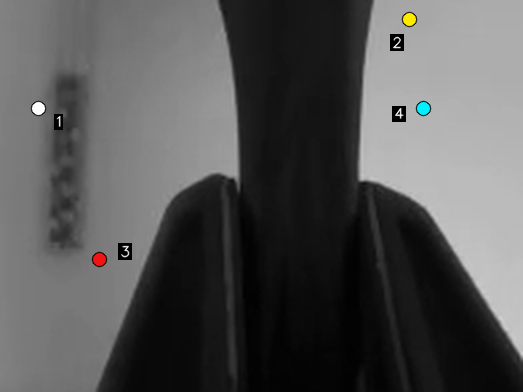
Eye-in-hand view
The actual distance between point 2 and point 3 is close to 0.168 m.
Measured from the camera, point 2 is 0.371 m away.
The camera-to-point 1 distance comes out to 0.378 m.
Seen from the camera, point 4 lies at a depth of 0.372 m.
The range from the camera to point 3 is 0.380 m.
